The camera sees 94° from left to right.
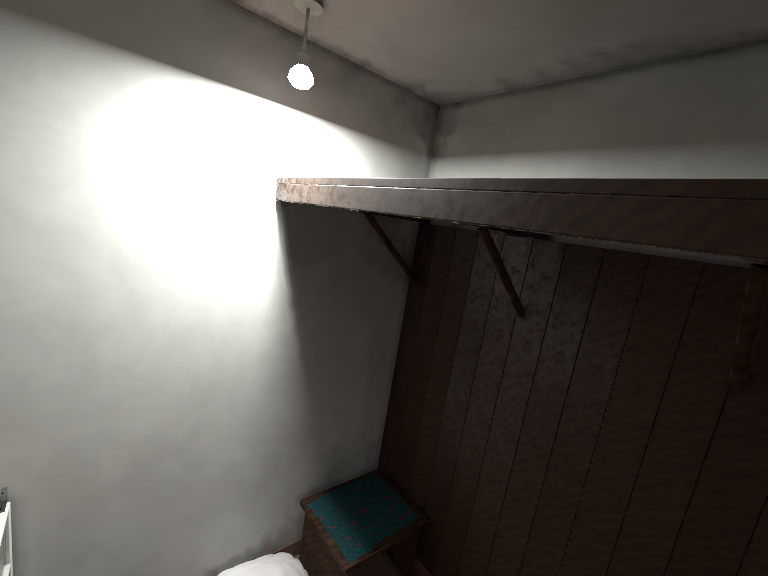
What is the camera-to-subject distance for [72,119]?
1.106 meters

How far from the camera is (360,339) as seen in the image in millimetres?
2052

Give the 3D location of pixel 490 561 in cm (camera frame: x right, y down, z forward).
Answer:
(51.8, 133.0, 173.2)

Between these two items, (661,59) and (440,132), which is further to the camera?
(440,132)

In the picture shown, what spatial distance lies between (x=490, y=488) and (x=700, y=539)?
792 millimetres

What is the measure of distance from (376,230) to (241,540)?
1.768 m

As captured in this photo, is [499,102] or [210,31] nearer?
[210,31]

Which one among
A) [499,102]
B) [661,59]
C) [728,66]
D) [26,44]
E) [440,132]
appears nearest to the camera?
[26,44]

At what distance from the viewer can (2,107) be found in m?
1.012

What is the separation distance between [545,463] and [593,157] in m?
1.279

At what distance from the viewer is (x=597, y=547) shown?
137.1 centimetres

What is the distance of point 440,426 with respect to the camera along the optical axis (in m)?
1.983

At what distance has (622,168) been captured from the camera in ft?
4.347

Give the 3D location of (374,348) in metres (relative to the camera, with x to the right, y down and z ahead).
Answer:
(-0.057, 0.363, 2.137)

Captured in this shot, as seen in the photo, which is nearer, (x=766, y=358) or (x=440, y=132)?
(x=766, y=358)

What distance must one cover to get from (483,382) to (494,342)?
8.45 inches

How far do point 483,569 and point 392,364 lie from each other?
1.126m

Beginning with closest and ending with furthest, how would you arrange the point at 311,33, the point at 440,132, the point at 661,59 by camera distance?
1. the point at 661,59
2. the point at 311,33
3. the point at 440,132

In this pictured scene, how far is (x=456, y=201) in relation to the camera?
31.05 inches

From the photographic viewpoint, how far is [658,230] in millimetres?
509

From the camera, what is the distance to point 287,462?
1932mm

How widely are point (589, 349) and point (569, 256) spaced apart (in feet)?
1.240

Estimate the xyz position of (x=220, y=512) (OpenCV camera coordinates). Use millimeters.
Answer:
(-803, 1102, 1749)
